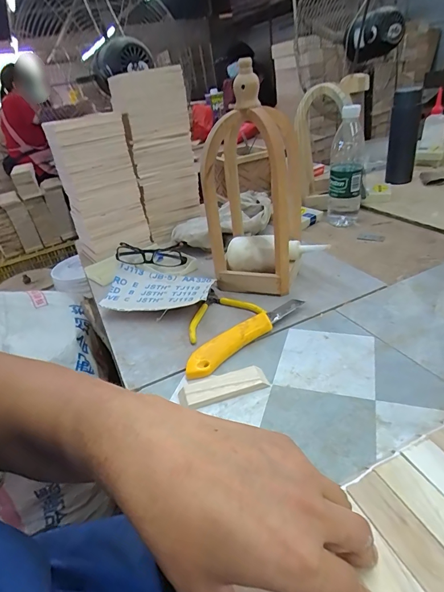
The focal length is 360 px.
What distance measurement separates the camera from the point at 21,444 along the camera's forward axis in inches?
9.27

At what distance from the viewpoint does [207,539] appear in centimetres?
16.7

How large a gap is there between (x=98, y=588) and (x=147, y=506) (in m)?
0.235

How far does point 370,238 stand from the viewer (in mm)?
693

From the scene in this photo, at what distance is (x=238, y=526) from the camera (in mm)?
169

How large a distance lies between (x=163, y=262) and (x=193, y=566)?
53.8cm

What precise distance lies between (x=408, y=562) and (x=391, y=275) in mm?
441

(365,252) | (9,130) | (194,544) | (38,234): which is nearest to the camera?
(194,544)

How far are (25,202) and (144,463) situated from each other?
7.076ft

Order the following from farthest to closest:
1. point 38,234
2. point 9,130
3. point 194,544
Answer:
point 9,130
point 38,234
point 194,544

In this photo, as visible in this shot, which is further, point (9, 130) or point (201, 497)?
point (9, 130)

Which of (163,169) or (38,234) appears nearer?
(163,169)

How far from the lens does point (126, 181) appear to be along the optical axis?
2.414 ft

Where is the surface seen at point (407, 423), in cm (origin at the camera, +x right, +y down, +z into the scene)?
(17.2, 11.8, 33.2)

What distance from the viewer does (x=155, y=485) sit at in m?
0.172

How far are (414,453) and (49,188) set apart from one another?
90.07 inches

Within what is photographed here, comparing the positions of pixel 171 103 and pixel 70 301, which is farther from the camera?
pixel 70 301

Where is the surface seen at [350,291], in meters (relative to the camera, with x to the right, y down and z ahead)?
(0.191, -0.007, 0.531)

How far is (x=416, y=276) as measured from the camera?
21.46 inches

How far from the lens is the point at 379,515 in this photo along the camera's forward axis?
26.1cm

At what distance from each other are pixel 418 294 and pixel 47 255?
2043 millimetres

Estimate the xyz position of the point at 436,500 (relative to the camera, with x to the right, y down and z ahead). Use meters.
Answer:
(0.159, 0.151, 0.265)

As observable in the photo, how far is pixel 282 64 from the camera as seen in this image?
6.662 ft
